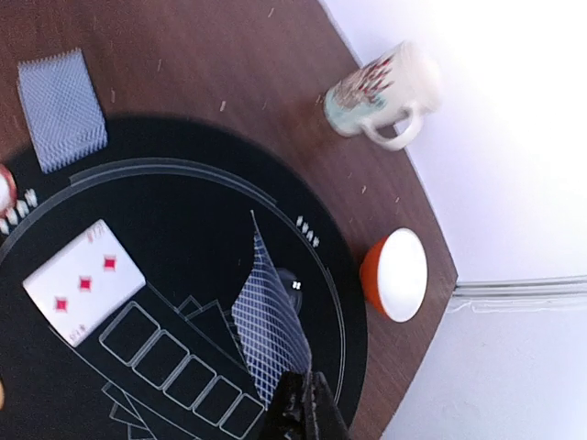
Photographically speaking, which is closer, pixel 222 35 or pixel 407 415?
pixel 222 35

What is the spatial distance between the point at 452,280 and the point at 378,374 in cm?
29.5

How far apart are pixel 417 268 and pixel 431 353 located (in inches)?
10.57

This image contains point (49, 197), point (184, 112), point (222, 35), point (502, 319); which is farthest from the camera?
point (502, 319)

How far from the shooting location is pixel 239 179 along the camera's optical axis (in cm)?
30.4

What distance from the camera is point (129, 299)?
22.2 centimetres

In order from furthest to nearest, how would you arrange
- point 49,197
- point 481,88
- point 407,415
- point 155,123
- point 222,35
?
point 407,415 > point 481,88 > point 222,35 > point 155,123 > point 49,197

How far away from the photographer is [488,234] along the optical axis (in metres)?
0.526

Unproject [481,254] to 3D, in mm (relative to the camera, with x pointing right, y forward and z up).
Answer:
(375, 560, -75)

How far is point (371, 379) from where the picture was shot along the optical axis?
15.57 inches

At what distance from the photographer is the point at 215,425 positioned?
247mm

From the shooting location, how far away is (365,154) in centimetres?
44.4

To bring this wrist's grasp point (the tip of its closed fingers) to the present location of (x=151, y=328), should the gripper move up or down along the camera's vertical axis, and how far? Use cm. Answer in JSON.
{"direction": "down", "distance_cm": 3.8}

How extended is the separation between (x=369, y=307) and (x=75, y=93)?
1.377ft

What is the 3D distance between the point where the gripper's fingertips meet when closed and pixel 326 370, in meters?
0.283

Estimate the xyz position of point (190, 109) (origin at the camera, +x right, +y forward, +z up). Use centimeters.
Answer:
(-10.5, 28.0, 10.5)

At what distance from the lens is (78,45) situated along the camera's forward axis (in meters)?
0.209

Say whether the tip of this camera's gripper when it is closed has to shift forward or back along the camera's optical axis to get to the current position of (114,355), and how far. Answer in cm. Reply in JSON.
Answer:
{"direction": "forward", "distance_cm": 11.3}

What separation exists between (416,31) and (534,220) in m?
0.380

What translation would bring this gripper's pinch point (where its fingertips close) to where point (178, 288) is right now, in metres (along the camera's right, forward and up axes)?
(-0.104, 0.158, -0.006)

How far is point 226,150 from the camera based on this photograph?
11.75 inches

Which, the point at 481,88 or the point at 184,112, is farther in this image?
the point at 481,88

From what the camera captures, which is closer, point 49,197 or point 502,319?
point 49,197

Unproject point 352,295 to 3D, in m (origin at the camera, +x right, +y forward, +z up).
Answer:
(0.070, 0.384, -0.099)

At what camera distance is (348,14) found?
0.435 m

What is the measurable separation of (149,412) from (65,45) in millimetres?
338

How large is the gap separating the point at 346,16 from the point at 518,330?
2.157 feet
